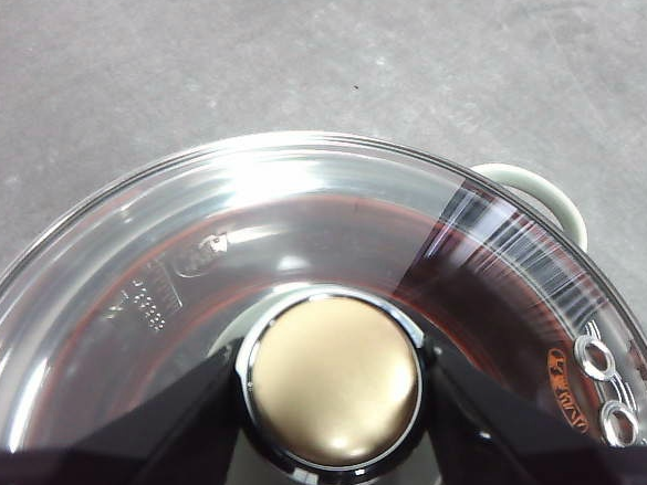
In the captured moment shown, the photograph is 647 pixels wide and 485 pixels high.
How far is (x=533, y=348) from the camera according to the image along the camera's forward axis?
0.197 m

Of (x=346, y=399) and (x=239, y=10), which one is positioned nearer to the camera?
(x=346, y=399)

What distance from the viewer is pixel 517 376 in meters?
0.197

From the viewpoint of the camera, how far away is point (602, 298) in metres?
0.190

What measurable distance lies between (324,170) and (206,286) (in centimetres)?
6.9

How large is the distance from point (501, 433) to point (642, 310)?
0.321 m

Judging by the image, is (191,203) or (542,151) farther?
(542,151)

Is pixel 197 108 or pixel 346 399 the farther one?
pixel 197 108

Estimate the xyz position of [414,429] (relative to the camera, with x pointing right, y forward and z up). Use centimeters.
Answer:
(2.0, 11.0, -4.1)

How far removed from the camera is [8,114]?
41.6 centimetres

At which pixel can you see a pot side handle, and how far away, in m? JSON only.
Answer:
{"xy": [545, 197], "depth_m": 0.242}

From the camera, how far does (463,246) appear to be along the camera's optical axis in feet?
0.694

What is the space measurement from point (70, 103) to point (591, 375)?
42.3cm

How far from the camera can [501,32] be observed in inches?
19.30

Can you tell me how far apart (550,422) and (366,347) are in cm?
4.2

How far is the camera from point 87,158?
394mm

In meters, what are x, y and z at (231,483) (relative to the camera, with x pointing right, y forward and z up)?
(-0.022, 0.123, -0.059)

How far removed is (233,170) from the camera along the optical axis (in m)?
0.206
